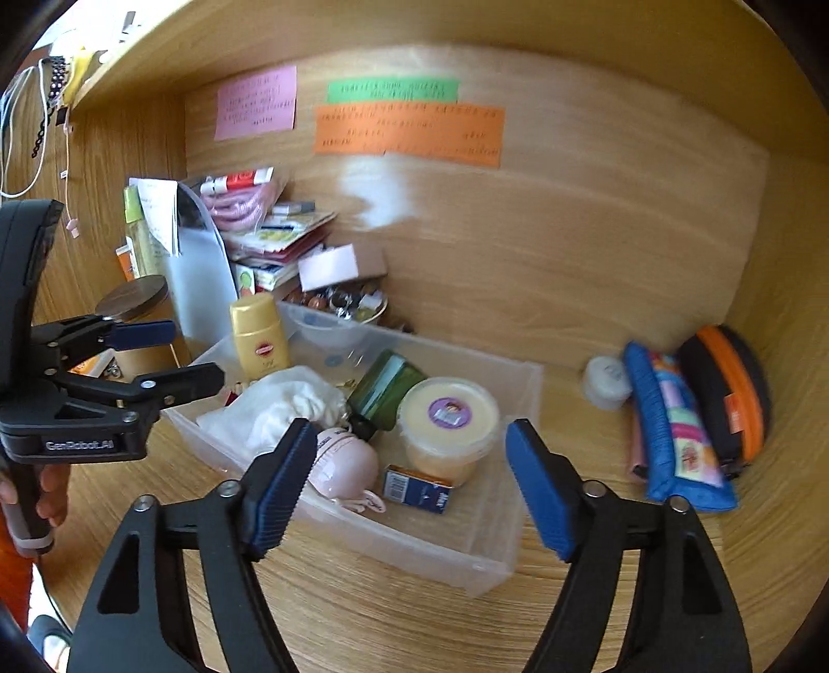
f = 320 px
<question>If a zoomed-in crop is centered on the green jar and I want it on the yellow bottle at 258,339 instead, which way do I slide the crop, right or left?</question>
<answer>left</answer>
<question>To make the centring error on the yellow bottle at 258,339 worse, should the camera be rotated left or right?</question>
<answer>right</answer>
